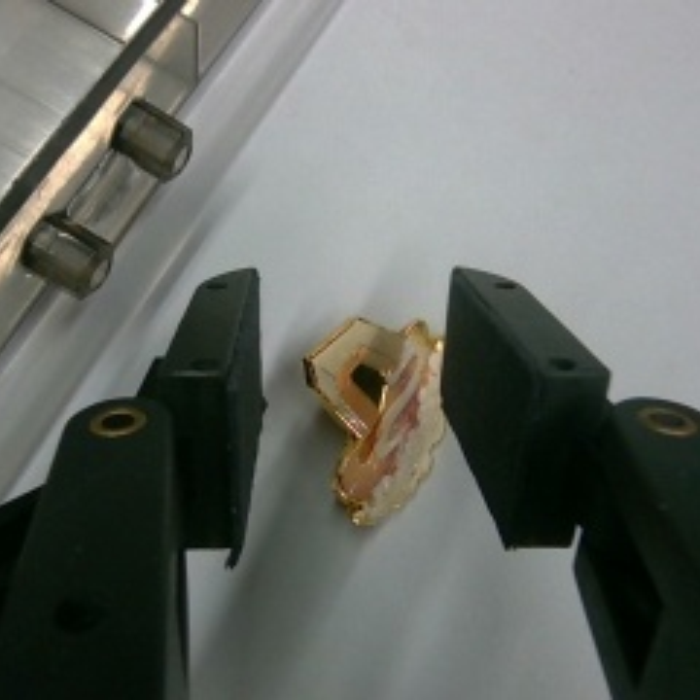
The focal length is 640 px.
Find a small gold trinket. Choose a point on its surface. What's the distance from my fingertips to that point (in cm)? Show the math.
Where the fingertips would meet: at (365, 361), depth ≈ 11.2 cm
Small gold trinket: at (374, 366), depth ≈ 11.2 cm
Ahead = object depth - fingertip depth = 11.2 - 11.2 = 0.0 cm
Right of the fingertips ≈ 0.2 cm
Down from the fingertips ≈ 0.1 cm
Distance = sqrt(ahead^2 + right^2 + down^2) = sqrt(0.0^2 + 0.2^2 + 0.1^2) = 0.2 cm
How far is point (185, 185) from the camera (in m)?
0.126
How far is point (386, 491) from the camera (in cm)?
11.2
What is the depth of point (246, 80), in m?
0.134
